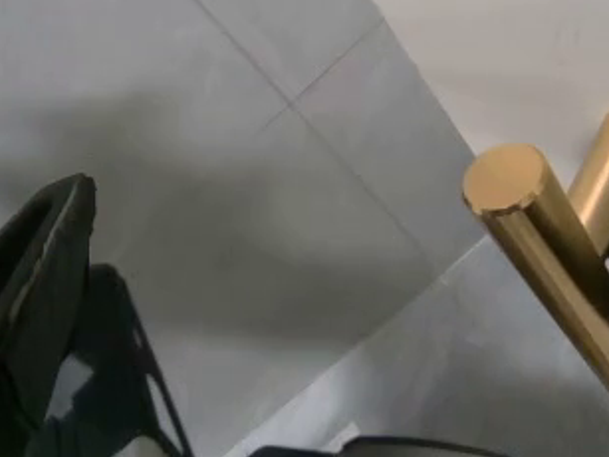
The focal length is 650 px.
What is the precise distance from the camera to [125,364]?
607 mm

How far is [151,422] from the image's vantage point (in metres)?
0.582

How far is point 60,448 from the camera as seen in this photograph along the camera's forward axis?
58.0 cm

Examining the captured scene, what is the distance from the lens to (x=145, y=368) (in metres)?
0.615
